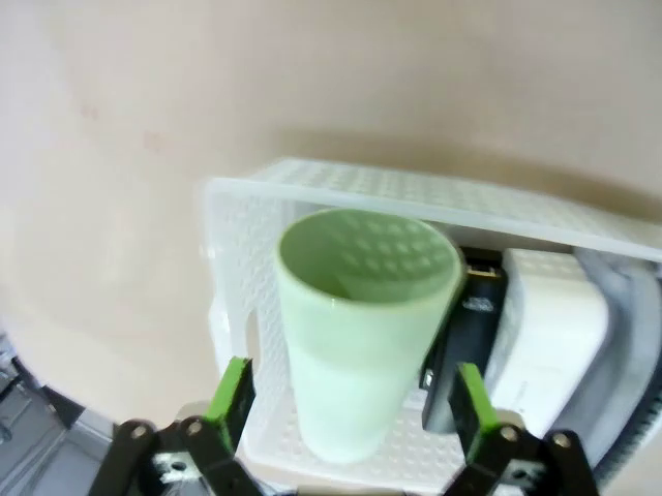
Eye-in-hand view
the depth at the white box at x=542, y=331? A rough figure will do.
15 cm.

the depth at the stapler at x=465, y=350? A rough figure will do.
19 cm.

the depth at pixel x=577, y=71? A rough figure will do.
15 cm.

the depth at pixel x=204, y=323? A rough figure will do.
30 cm.

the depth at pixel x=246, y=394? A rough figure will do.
12 cm.

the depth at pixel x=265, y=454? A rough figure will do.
24 cm.

